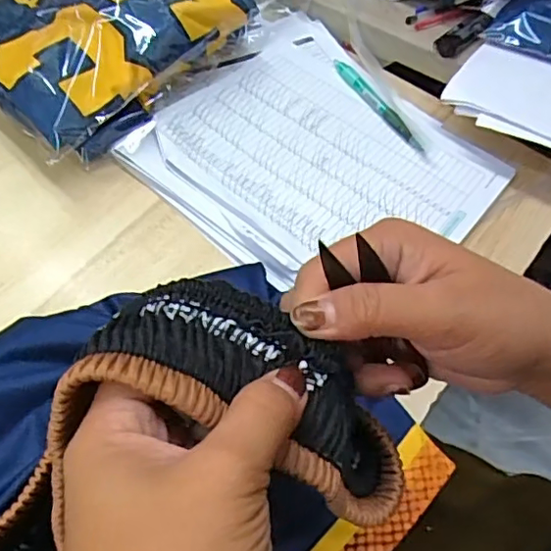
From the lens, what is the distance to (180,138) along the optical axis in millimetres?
496

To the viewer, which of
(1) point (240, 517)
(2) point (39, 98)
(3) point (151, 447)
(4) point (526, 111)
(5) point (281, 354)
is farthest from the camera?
(4) point (526, 111)

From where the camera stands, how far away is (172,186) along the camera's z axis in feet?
1.559

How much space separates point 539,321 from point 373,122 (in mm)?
367

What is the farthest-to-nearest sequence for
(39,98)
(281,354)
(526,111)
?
(526,111) → (39,98) → (281,354)

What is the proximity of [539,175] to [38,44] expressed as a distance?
0.466 m

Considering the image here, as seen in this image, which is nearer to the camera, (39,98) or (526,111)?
(39,98)

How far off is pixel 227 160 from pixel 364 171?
12.3 cm

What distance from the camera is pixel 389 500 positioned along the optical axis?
240 millimetres

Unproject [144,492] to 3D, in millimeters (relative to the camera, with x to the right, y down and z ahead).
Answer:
(-35, 58, 155)

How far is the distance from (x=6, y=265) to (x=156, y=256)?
0.374ft

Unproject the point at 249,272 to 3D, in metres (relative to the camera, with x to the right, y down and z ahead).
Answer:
(-0.020, -0.003, 0.430)

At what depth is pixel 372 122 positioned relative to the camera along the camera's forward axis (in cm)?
54.5

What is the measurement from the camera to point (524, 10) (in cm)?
54.9

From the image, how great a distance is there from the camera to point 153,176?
0.480 meters

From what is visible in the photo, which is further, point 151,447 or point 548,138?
point 548,138

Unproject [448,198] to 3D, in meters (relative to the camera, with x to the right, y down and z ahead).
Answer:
(0.152, -0.068, 0.498)

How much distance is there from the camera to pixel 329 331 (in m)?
0.211

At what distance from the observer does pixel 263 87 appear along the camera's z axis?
0.555 m

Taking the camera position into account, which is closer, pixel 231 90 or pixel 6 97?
pixel 6 97

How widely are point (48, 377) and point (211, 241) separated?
17.1cm

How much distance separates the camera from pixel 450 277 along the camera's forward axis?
21.5cm

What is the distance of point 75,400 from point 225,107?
403 mm
